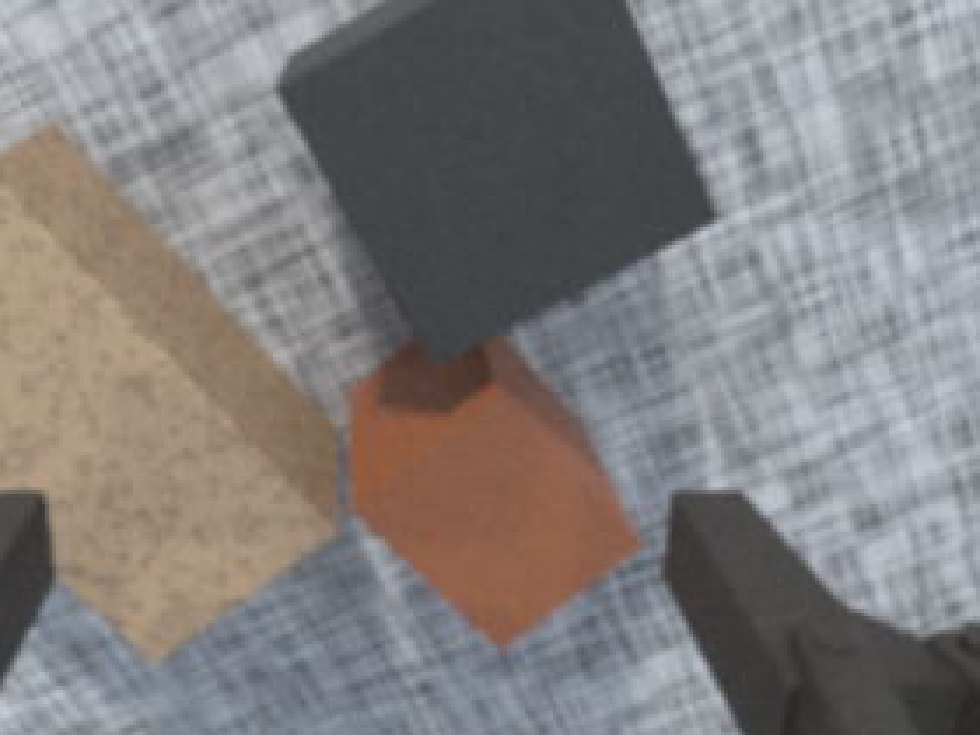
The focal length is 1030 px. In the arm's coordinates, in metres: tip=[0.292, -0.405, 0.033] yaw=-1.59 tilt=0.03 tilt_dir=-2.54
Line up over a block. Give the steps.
Block: pixel (484, 484)
Going straight down, the gripper lands at: (352, 294)
Error right in the picture ≈ 0.024 m
Error up in the picture ≈ -0.019 m
Picture right, in the arm's axes = (cos(yaw), sin(yaw)) = (cos(-1.59), sin(-1.59)) = (-0.019, -1.000)
Picture up, in the arm's axes = (-sin(yaw), cos(yaw)) = (1.000, -0.019)
Move = error right × picture right + error up × picture up = 0.024 × (-0.019, -1.000) + (-0.019) × (1.000, -0.019) = (-0.019, -0.024) m
Goal = tip + move = (0.292, -0.405) + (-0.019, -0.024) = (0.273, -0.429) m
Distance to move = √((-0.019)² + (-0.024)²) = 0.031 m
Lined up to begin with (within 0.02 m)? 0.031 ≥ 0.02, so no
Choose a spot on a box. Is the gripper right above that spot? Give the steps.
Box: pixel (89, 390)
Going straight down, the gripper lands at: (352, 294)
Error right in the picture ≈ -0.048 m
Error up in the picture ≈ -0.002 m
Picture right, in the arm's axes = (cos(yaw), sin(yaw)) = (cos(-1.59), sin(-1.59)) = (-0.019, -1.000)
Picture up, in the arm's axes = (-sin(yaw), cos(yaw)) = (1.000, -0.019)
Move = error right × picture right + error up × picture up = -0.048 × (-0.019, -1.000) + (-0.002) × (1.000, -0.019) = (-0.001, 0.048) m
Goal = tip + move = (0.292, -0.405) + (-0.001, 0.048) = (0.291, -0.357) m
Distance to move = √((-0.001)² + 0.048²) = 0.048 m
Lined up (within 0.02 m)? 0.048 ≥ 0.02, so no
